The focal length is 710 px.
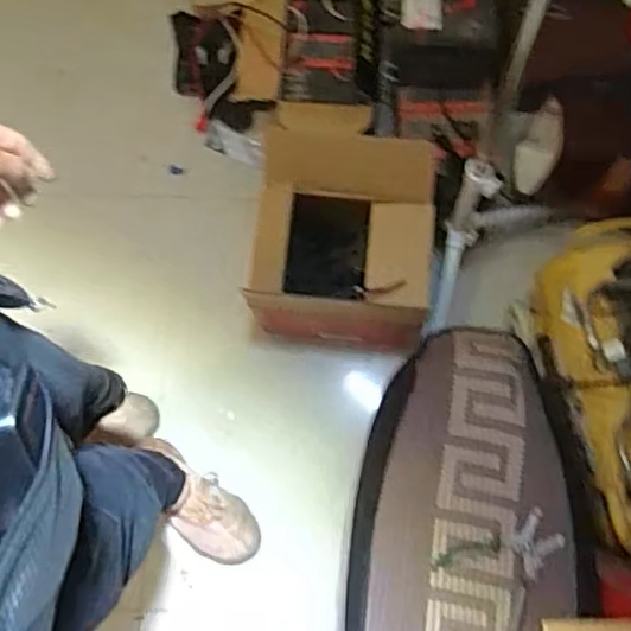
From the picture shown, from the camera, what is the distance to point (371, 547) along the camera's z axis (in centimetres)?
102.3

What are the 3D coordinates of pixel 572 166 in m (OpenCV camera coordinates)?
(0.476, -0.278, 1.276)

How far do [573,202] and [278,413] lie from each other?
0.677 m

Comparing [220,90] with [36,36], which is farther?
[36,36]

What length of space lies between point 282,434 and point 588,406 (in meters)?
0.544

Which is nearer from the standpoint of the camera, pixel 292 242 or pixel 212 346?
pixel 292 242

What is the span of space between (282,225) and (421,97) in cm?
39.0

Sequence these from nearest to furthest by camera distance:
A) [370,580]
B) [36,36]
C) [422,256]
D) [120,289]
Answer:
[370,580] < [422,256] < [120,289] < [36,36]

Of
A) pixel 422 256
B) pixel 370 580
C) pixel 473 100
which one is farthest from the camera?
pixel 473 100

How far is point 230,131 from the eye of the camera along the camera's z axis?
1512 mm

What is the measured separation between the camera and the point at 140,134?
1.533 meters

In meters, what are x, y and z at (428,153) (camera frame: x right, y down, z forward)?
(0.189, -0.272, 1.154)

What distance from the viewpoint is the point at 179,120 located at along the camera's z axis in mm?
1523

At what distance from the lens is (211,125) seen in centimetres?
151.7

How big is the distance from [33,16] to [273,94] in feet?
2.555

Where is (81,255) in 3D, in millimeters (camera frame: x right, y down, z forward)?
(-480, -127, 1464)

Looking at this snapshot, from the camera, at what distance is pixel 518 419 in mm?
1000

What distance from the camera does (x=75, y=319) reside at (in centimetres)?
143.0

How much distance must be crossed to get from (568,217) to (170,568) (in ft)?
3.261

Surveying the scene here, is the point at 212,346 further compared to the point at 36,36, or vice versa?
the point at 36,36

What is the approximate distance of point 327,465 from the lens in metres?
1.300

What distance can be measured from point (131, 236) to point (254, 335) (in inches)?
13.17

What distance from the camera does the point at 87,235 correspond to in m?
1.478
